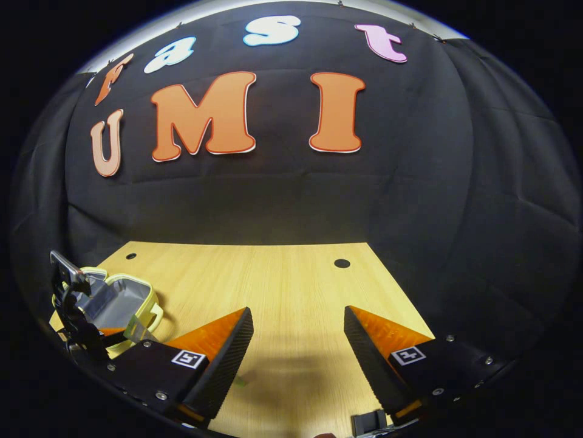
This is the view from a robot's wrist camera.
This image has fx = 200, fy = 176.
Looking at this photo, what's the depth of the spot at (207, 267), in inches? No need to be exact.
roughly 22 in
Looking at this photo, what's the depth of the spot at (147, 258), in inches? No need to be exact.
roughly 23 in
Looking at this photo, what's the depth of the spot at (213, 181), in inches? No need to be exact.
roughly 22 in
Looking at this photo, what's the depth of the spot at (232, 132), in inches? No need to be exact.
roughly 19 in
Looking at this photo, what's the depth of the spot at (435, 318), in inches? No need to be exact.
roughly 22 in
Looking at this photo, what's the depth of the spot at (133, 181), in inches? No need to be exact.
roughly 20 in
